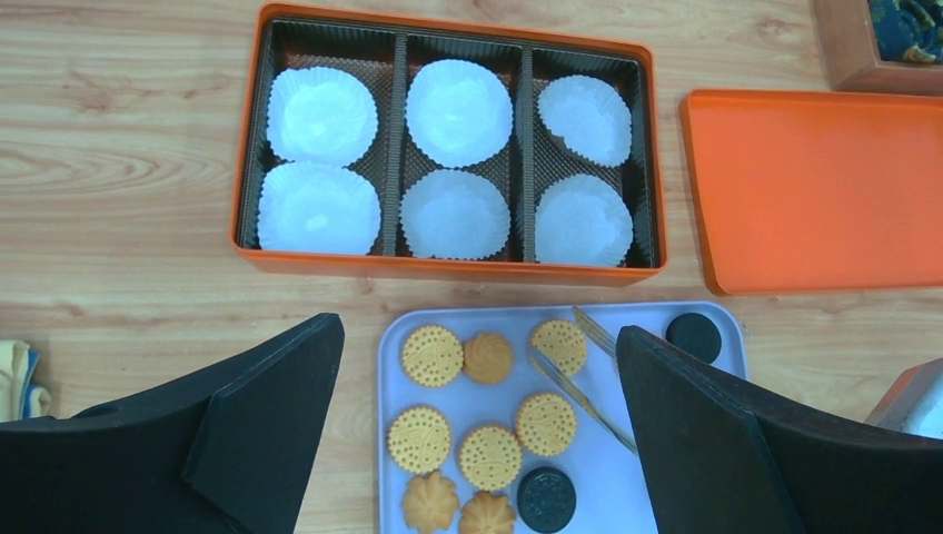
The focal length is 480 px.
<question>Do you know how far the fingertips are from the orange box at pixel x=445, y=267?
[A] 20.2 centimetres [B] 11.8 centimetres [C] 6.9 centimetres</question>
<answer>[A]</answer>
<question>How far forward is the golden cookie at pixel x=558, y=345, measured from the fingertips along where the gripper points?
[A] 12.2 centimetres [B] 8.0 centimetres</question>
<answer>[A]</answer>
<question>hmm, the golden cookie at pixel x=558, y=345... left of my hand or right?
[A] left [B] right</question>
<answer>[B]</answer>
